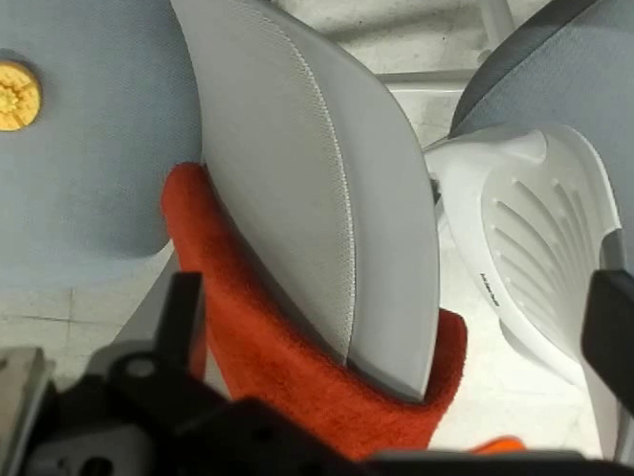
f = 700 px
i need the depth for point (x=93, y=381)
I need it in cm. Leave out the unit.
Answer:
11.1
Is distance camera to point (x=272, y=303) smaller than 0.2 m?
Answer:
Nope.
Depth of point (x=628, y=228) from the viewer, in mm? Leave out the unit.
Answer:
858
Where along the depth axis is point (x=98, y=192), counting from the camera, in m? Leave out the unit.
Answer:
0.803
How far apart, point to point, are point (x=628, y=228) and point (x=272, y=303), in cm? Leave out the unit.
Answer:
55.4
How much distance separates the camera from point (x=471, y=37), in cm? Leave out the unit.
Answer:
125.9
